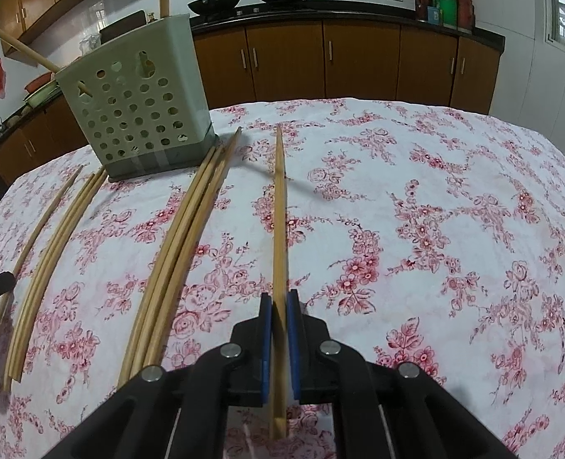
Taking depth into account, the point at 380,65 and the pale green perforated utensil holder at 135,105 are 1367mm apart.
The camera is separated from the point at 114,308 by 134mm.
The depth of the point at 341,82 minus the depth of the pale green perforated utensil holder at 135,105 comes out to 1011mm.
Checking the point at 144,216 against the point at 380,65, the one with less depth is the point at 144,216.
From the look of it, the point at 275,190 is 191mm from the camera.
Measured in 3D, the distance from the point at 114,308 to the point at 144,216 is 85mm.
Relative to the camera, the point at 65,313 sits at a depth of 131mm.
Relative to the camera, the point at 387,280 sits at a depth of 134mm.
